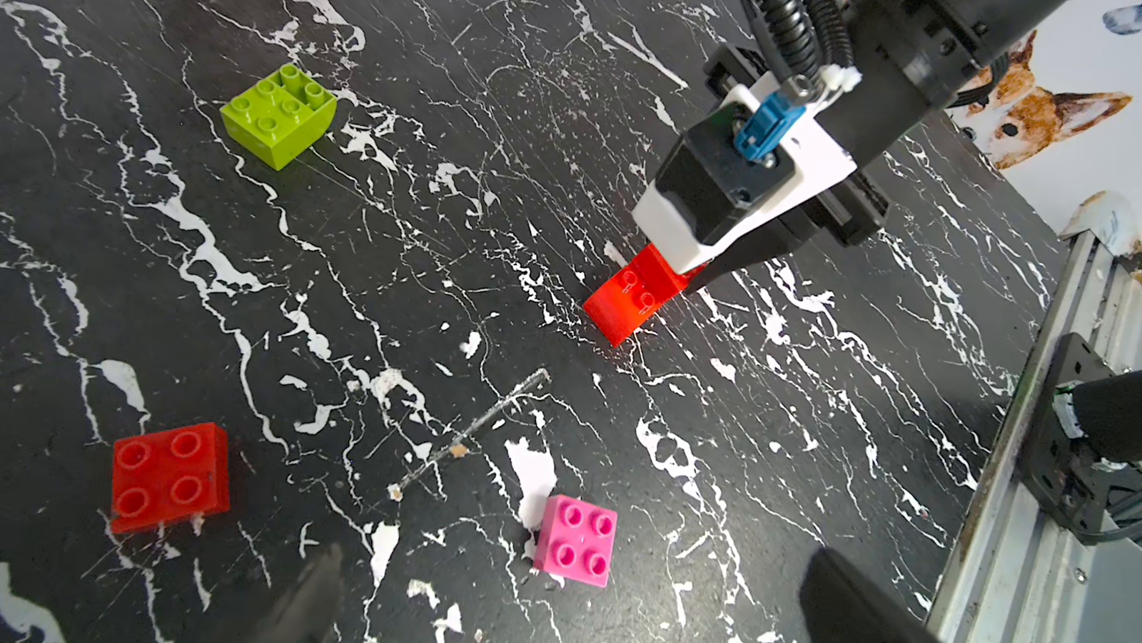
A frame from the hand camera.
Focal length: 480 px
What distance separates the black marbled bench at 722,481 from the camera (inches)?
About 11.2in from the camera.

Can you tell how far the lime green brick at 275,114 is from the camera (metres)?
It's about 0.254m away.

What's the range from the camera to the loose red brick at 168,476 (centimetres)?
It's about 18.4cm away.

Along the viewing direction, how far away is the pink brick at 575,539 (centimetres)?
22.4cm, roughly.

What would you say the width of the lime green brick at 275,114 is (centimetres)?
About 5.1cm, judging by the image.

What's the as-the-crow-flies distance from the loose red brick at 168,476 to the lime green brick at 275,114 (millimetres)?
~171mm

